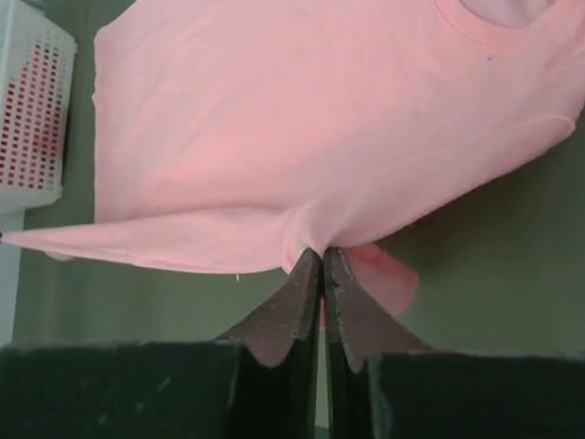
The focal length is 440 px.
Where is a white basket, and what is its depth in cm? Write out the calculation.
Location: (25, 53)
Opposite edges: (25, 5), (25, 208)
Apparent size = 208 - 5 = 203 px
True size ≈ 29.8 cm
Distance = focal length * true size / apparent size = 440 * 29.8 / 203 = 64.6 cm
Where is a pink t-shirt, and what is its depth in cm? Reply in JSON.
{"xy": [327, 73], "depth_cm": 37.5}
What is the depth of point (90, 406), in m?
0.030
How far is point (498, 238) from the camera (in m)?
0.277
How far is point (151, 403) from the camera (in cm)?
3.0
